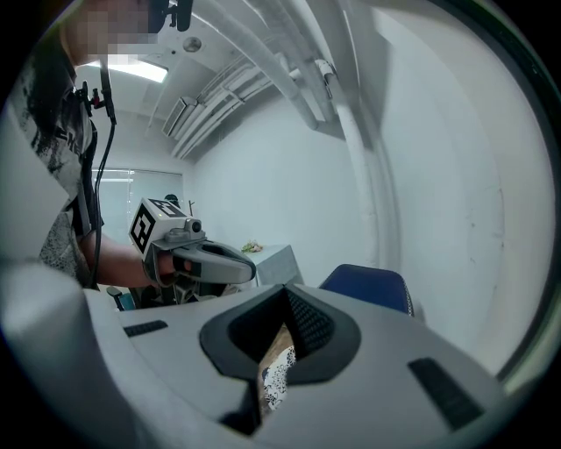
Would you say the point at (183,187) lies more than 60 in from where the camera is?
Yes.
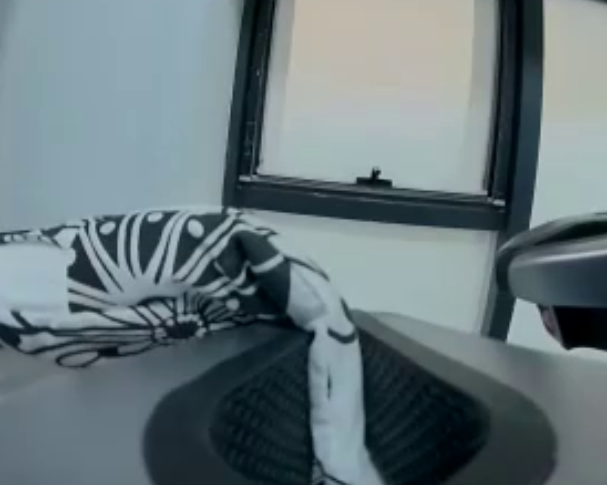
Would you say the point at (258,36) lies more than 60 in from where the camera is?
No.
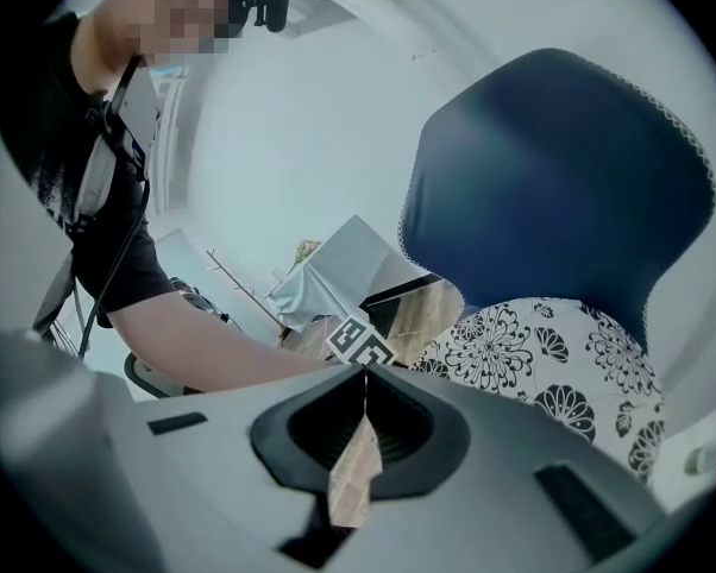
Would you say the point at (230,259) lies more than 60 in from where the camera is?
Yes.
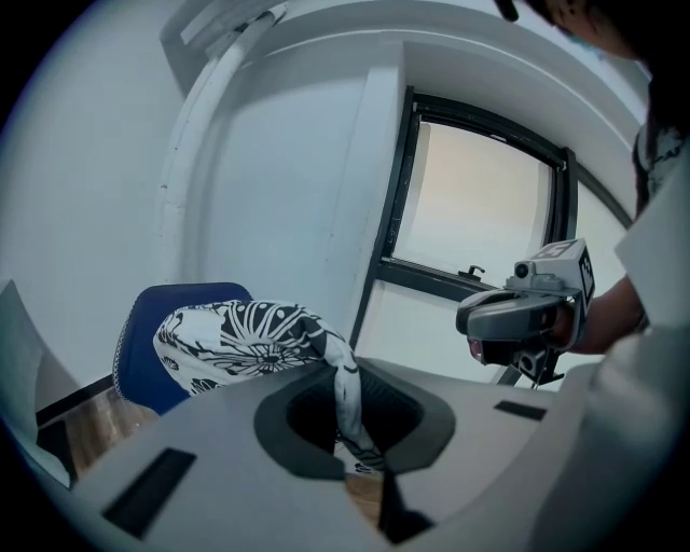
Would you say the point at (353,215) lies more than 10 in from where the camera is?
Yes.
